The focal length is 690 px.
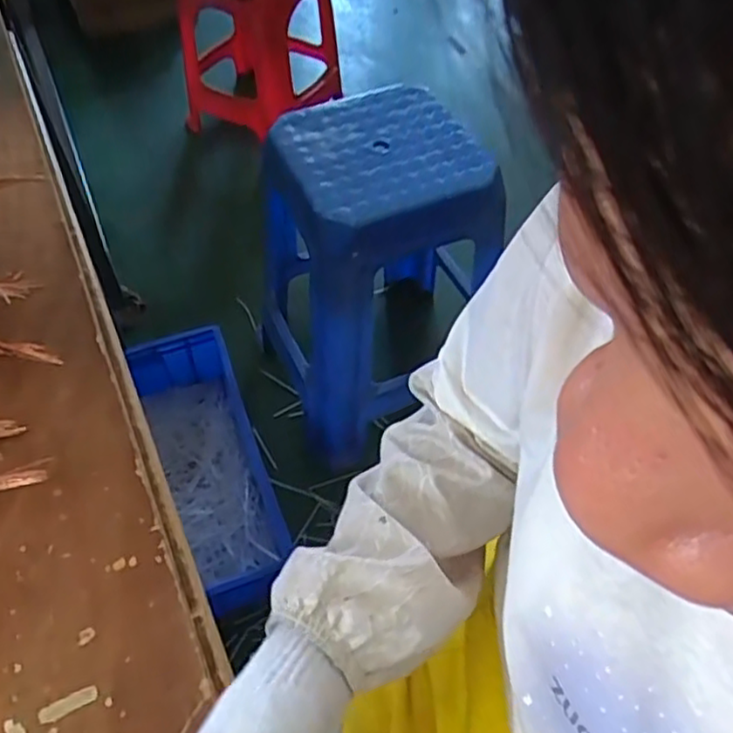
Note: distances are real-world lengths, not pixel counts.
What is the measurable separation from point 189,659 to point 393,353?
1262 millimetres

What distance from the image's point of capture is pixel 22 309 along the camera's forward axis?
1.879 ft

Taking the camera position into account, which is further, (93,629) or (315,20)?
(315,20)

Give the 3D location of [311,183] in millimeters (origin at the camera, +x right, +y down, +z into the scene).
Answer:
(-82, -270, 1018)

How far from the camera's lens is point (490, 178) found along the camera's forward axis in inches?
41.25

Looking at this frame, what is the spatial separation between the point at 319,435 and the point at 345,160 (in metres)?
0.535

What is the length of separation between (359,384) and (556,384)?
95.0 cm

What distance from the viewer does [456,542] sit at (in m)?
0.418

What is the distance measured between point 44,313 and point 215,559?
2.356ft

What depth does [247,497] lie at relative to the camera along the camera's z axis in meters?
1.241

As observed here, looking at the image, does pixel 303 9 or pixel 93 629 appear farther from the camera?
pixel 303 9

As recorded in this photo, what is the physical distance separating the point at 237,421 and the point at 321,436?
16.3 cm

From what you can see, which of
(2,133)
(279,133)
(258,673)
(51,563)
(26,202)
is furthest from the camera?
(279,133)

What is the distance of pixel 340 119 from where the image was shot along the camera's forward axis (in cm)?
111.0

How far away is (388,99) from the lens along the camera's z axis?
1180 mm

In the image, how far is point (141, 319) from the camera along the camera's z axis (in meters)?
1.547

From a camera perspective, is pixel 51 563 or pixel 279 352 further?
pixel 279 352

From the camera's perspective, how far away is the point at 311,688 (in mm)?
336

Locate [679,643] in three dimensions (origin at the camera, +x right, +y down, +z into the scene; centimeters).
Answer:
(11.9, 10.5, 26.3)

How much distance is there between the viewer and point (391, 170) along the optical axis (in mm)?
1045

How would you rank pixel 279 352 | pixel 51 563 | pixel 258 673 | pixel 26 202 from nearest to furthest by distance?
pixel 258 673 < pixel 51 563 < pixel 26 202 < pixel 279 352

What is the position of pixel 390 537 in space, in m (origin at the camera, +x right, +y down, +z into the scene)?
(0.014, 0.097, 0.393)

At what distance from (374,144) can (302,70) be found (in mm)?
1389
